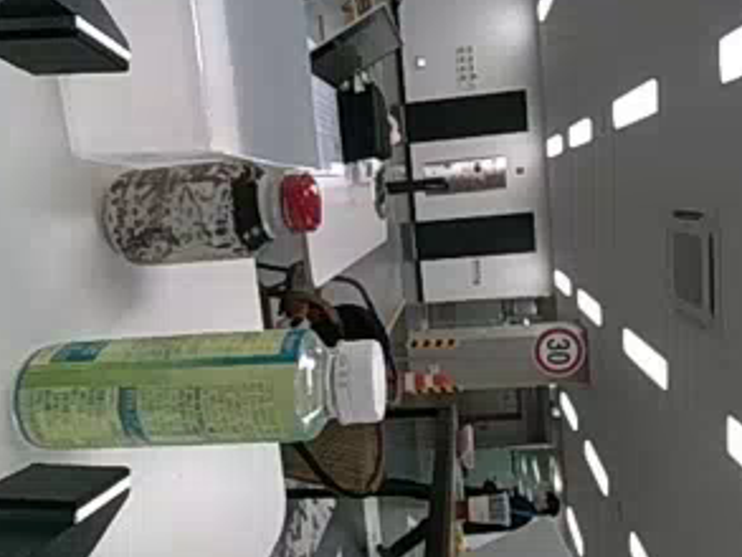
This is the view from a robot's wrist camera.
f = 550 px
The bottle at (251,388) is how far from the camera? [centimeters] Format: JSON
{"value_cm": 25.0}
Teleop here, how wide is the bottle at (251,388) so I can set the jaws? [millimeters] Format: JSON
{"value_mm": 52}
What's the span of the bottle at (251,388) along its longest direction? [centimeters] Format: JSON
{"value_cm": 18.2}
